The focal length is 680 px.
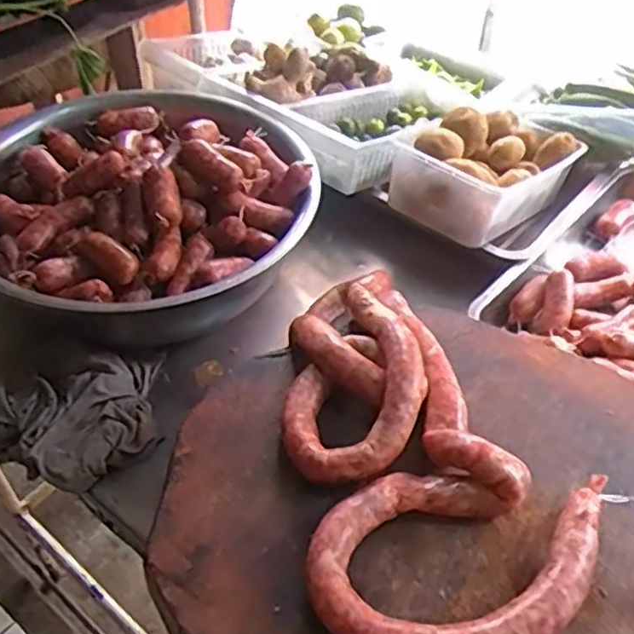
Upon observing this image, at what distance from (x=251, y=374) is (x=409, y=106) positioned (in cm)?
56.9

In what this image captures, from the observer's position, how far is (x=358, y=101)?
892 mm

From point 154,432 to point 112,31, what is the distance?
0.59 meters

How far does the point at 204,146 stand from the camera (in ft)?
2.19

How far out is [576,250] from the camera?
0.80 m

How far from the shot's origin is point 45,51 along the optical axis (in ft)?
2.87

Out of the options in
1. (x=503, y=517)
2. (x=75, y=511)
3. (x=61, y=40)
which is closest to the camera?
(x=503, y=517)

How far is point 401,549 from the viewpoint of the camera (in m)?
0.46

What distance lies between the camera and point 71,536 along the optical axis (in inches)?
52.90

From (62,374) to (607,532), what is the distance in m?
0.49

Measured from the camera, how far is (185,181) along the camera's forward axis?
68.4 cm

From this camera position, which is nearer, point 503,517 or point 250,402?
point 503,517

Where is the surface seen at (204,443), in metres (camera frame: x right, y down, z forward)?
(-0.084, 0.094, 0.510)

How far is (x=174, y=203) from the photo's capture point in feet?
2.12

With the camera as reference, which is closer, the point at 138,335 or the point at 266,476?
the point at 266,476

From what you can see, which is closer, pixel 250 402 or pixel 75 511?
pixel 250 402

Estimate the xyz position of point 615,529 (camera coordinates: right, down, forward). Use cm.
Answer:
(20.5, 14.6, 47.5)

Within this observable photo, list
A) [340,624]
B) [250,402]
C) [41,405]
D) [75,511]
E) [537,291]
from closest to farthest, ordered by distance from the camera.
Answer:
1. [340,624]
2. [250,402]
3. [41,405]
4. [537,291]
5. [75,511]

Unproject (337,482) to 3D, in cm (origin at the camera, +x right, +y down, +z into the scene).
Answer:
(1.4, 11.5, 47.6)

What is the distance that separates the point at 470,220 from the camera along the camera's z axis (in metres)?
0.73

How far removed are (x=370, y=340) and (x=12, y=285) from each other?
0.32 metres

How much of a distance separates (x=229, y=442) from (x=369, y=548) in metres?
0.13

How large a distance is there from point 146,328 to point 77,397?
3.51 inches
